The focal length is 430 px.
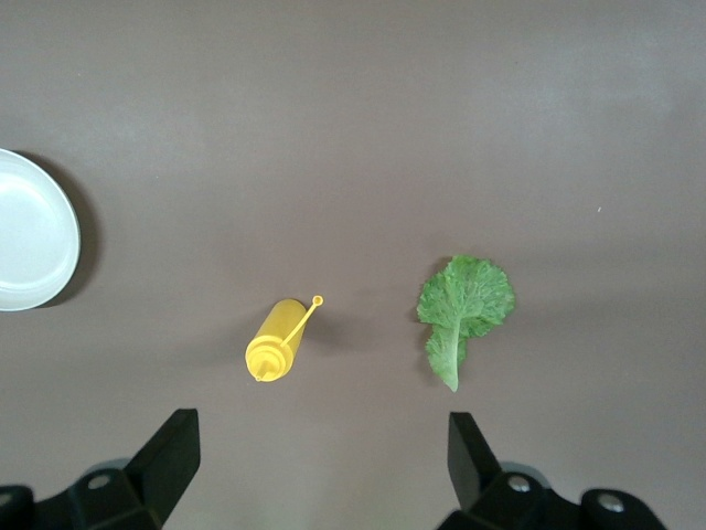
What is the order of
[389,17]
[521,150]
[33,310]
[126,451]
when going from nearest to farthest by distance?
[389,17], [521,150], [33,310], [126,451]

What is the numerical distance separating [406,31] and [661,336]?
518mm

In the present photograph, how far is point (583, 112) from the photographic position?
514mm

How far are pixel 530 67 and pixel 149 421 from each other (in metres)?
0.676

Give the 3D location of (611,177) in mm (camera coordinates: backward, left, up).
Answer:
(-530, -321, 112)

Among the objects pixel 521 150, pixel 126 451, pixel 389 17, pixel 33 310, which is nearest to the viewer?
pixel 389 17

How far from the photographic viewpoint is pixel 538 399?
23.27 inches

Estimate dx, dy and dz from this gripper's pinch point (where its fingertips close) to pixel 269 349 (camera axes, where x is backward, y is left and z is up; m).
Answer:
(-0.251, 0.073, -0.020)

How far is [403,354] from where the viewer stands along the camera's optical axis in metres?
0.575

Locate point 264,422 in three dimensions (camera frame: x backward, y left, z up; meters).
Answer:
(-0.594, 0.128, -0.217)

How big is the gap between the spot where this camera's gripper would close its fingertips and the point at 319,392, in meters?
0.438

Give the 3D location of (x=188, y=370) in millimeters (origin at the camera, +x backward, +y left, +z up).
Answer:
(-577, 227, -140)

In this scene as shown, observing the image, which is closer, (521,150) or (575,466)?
(521,150)

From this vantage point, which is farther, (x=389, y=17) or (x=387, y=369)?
(x=387, y=369)

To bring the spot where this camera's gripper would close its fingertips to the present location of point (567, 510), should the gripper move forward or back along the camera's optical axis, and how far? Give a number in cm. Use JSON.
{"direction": "back", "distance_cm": 6.3}

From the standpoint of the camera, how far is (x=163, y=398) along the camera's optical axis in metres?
0.584

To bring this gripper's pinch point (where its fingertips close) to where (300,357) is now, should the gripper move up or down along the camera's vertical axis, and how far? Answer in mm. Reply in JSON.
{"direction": "down", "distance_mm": 61}

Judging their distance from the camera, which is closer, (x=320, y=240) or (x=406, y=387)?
(x=320, y=240)

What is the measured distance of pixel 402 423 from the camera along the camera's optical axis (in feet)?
1.956

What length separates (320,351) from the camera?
573 millimetres

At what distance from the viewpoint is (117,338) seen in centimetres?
56.6

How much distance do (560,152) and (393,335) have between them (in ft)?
1.022

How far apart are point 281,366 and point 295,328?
57 millimetres

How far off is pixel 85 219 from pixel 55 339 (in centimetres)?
17.2

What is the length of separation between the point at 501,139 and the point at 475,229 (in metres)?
0.113

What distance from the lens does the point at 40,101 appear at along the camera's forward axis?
19.86 inches

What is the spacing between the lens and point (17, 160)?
1.626ft
